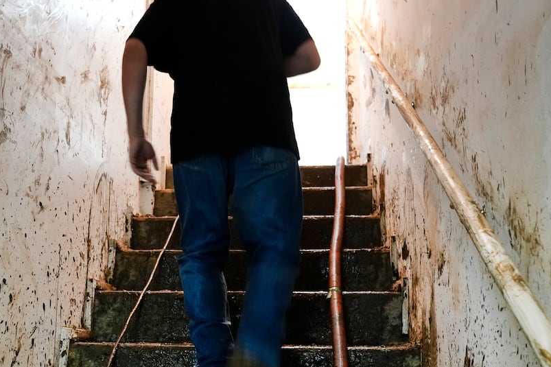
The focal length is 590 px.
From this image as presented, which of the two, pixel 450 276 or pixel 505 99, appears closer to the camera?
pixel 505 99

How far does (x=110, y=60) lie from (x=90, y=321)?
1179mm

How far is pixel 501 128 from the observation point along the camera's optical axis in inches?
49.5

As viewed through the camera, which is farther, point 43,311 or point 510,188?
point 43,311

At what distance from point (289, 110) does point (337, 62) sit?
389 cm

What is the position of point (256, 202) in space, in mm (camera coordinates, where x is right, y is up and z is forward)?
(-55, -53, 1636)

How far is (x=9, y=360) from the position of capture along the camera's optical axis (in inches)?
60.7

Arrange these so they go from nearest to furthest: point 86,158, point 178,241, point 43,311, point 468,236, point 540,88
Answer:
point 540,88
point 468,236
point 43,311
point 86,158
point 178,241

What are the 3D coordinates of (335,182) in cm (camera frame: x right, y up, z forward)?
(30, 0, 306)

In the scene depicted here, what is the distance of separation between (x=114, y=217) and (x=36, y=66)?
39.0 inches

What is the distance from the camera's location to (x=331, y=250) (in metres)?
2.32

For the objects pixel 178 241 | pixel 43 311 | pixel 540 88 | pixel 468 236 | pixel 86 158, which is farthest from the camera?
pixel 178 241

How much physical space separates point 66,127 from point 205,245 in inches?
30.1

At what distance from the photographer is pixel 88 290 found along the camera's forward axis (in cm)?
220

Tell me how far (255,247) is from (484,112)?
67cm

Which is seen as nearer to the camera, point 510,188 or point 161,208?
point 510,188

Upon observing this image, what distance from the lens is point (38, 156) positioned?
1.81 metres

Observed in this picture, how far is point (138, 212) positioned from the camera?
3082 mm

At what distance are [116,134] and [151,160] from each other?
102 centimetres

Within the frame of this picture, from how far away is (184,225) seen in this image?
171 cm

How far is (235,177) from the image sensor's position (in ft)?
5.52

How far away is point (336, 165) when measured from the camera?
10.3ft

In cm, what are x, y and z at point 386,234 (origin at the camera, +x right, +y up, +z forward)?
(49, -23, 265)
